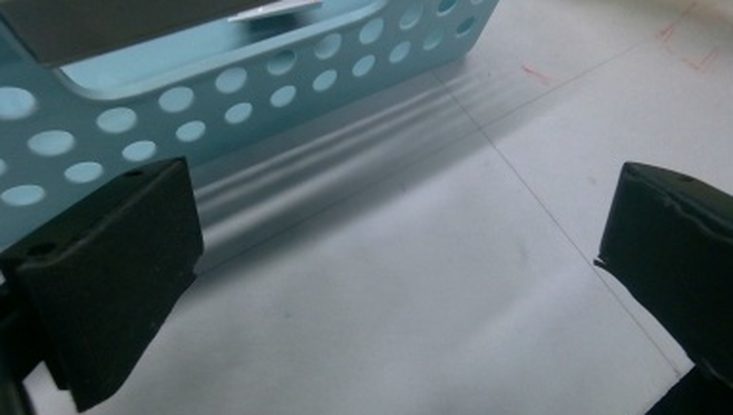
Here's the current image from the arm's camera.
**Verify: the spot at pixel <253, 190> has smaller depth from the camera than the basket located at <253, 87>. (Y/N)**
N.

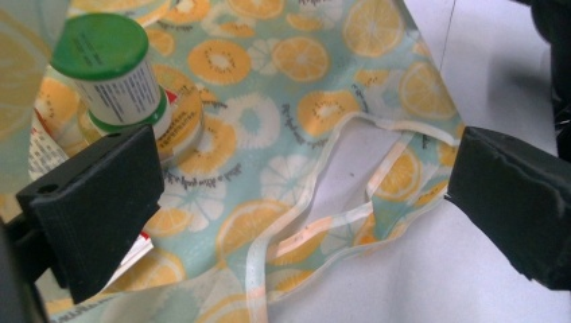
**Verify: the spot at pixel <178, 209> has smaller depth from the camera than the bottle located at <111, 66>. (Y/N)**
N.

